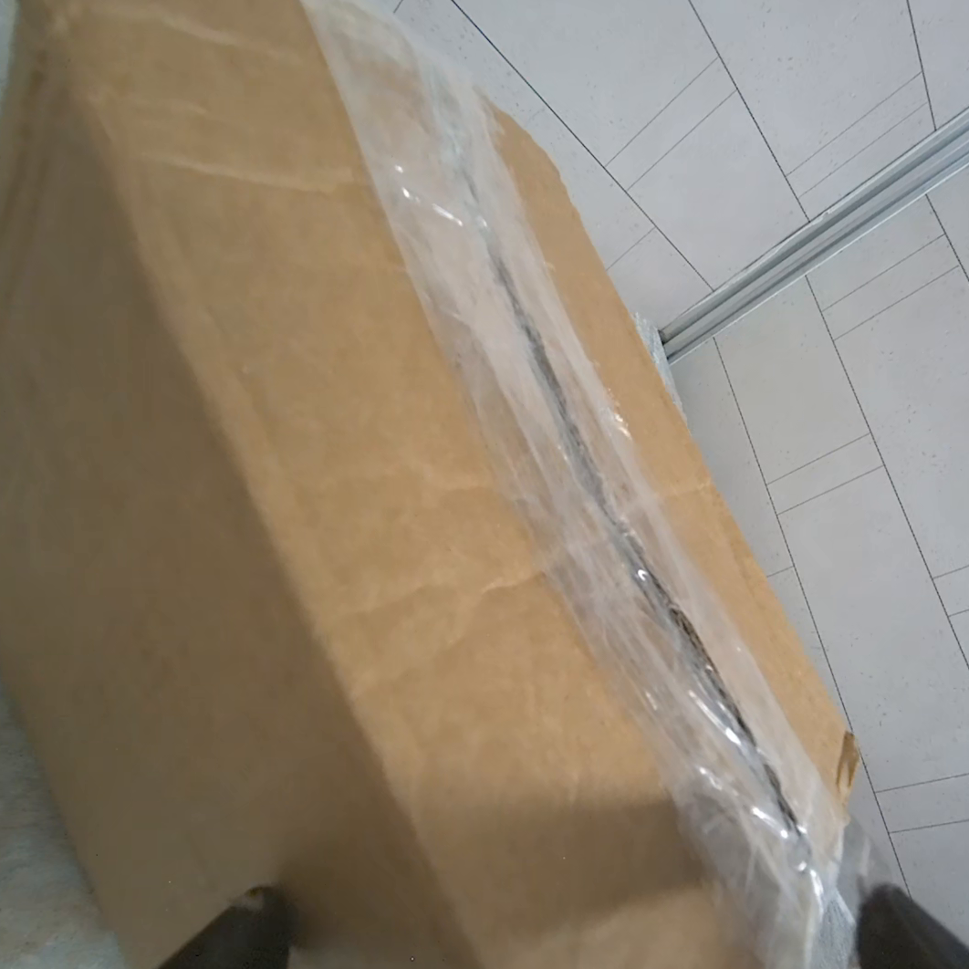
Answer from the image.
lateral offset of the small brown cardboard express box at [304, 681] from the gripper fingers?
From here, 32 millimetres left.
